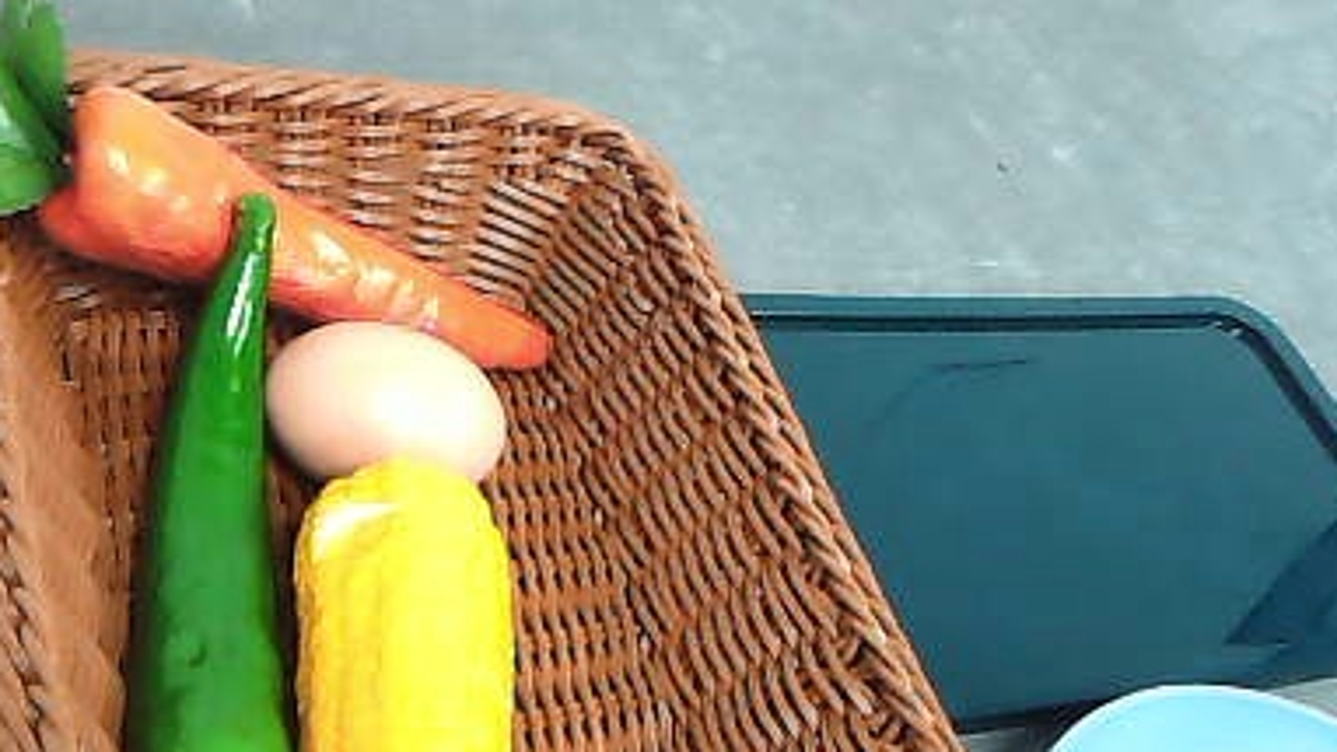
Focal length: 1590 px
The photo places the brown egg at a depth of thirty-eight centimetres.
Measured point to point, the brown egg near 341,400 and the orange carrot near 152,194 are six centimetres apart.
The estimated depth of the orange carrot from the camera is thirty-seven centimetres.
